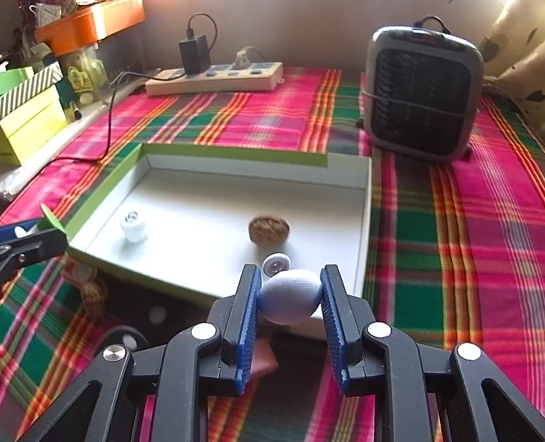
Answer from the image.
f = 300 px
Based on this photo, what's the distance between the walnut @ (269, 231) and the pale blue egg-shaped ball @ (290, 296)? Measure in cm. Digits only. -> 10.8
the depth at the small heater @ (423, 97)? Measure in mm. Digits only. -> 230
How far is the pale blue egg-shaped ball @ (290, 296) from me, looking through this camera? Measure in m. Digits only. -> 0.105
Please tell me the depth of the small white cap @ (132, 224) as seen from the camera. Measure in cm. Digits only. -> 23.1
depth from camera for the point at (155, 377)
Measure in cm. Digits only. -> 6.7
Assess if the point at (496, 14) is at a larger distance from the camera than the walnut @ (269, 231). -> Yes
